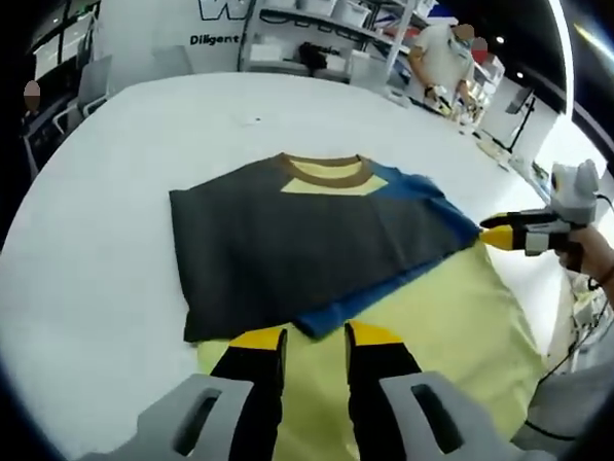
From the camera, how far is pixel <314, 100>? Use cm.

51.9 centimetres.

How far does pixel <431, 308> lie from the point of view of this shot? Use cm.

16.1 centimetres.

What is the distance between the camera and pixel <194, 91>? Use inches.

17.7 inches.

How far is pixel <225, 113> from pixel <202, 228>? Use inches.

11.6 inches.

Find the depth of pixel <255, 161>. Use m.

0.255 metres.

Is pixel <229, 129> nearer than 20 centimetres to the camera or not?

No.

